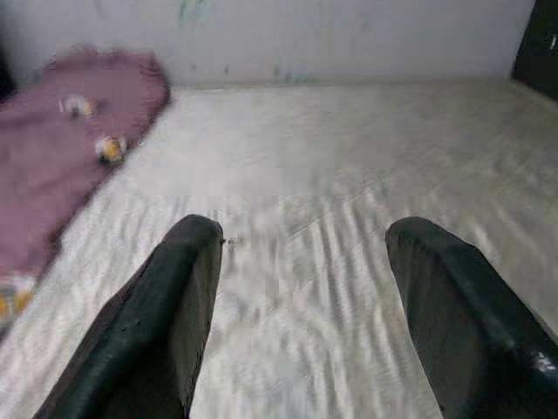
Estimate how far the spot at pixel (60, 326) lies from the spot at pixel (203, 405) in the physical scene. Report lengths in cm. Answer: Somewhere around 24.2 centimetres.
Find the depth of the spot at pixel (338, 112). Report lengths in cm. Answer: Around 105.1 centimetres.
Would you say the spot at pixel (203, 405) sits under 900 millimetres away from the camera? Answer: yes
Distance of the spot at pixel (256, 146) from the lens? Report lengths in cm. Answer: The camera is 89.2 centimetres from the spot at pixel (256, 146).
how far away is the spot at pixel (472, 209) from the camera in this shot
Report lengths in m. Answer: Roughly 0.660 metres from the viewpoint.
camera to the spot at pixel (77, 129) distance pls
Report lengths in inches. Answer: That's 37.0 inches.
